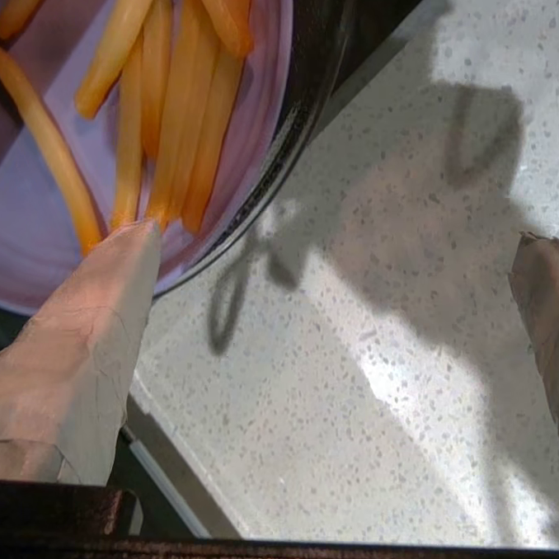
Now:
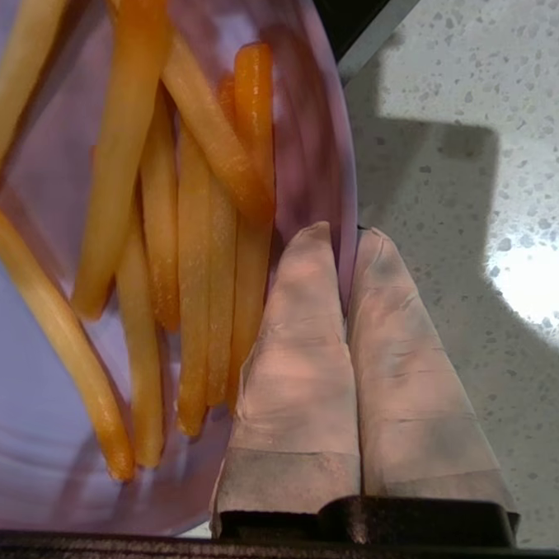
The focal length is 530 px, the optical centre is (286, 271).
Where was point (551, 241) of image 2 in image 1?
out of view
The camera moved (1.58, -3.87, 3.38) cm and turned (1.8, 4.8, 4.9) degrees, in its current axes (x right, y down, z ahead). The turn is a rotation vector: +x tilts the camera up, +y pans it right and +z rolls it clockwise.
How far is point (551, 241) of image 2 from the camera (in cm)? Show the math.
In image 1: out of view, so can't triangulate
Depth by eye ≈ 17.8 cm
